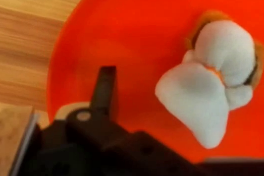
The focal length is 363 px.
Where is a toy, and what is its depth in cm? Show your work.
Location: (193, 99)
Opposite edges: (181, 121), (251, 36)
Size in the image = sqrt((251 - 181)^2 + (121 - 36)^2) = 110 px
Physical size: about 5.9 cm
Depth = focal length * physical size / size in the image = 363 * 5.9 / 110 = 19.5 cm
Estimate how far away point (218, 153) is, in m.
0.246
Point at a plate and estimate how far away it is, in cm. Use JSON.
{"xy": [126, 12], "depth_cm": 21.6}
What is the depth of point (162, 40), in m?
0.222
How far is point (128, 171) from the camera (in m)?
0.087
